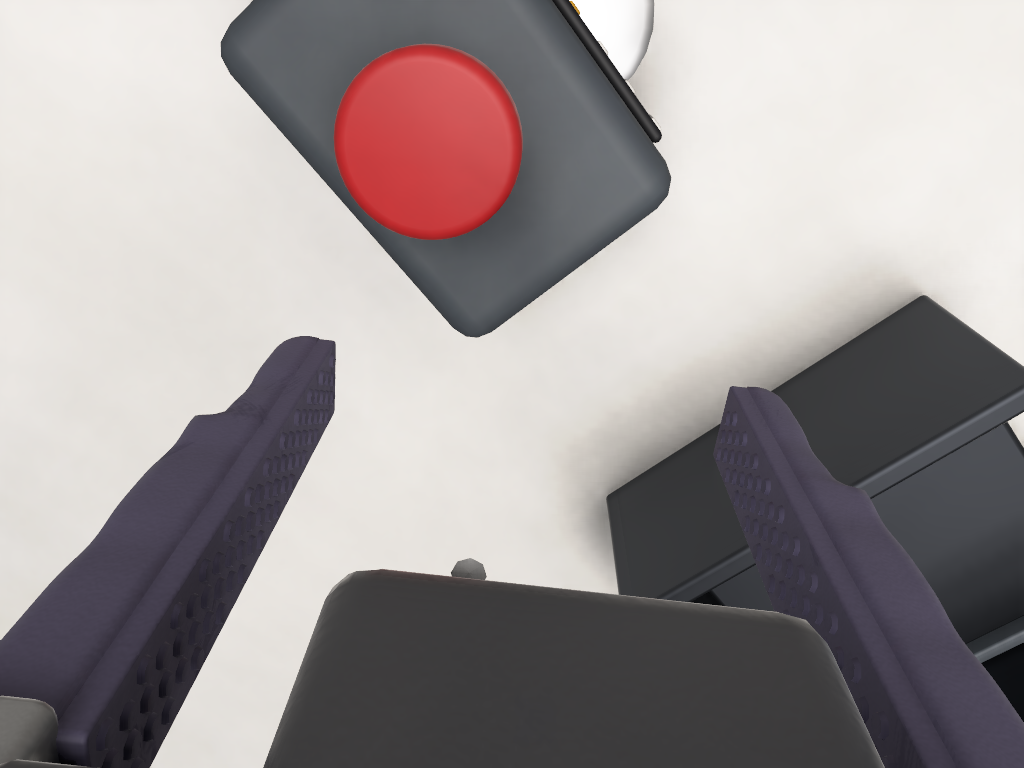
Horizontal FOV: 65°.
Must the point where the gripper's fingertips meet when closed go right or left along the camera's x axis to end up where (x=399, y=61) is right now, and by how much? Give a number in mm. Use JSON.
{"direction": "left", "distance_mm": 33}

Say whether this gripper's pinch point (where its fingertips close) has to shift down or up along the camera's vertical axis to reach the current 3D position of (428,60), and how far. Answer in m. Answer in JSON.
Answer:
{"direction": "up", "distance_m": 0.087}

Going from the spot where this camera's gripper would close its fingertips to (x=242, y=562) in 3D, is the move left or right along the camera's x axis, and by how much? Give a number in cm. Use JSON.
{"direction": "left", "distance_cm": 4.3}

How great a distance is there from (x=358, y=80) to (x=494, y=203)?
48 millimetres

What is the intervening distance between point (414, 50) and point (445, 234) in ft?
0.160

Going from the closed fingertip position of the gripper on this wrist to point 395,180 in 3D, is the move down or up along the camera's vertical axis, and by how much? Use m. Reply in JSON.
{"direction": "up", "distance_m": 0.059}

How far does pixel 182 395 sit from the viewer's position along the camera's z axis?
462 mm

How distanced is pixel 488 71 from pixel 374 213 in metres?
0.049

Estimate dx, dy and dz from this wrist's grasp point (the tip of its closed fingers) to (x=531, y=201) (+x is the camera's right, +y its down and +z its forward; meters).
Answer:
(0.003, -0.067, 0.111)

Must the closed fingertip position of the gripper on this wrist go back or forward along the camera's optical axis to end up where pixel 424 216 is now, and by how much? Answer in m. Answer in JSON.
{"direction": "forward", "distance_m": 0.057}

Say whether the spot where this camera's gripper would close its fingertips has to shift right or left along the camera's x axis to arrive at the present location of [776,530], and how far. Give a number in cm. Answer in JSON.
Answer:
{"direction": "right", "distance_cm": 3.9}

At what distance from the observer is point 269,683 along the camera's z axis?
0.553 metres

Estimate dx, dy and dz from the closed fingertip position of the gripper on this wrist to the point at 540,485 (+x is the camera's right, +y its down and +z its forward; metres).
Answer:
(0.013, 0.058, 0.311)

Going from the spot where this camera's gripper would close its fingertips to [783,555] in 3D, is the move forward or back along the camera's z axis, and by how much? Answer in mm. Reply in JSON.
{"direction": "back", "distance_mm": 43}

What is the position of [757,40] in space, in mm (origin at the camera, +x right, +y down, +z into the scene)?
(114, -160, 374)

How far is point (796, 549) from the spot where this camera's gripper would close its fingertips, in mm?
66

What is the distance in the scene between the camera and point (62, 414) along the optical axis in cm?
47.0

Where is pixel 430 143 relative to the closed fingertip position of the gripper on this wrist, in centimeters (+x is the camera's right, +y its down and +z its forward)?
(-2.6, -6.8, 4.8)

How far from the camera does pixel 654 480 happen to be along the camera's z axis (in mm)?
456

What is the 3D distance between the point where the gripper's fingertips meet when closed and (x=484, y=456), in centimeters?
30.7
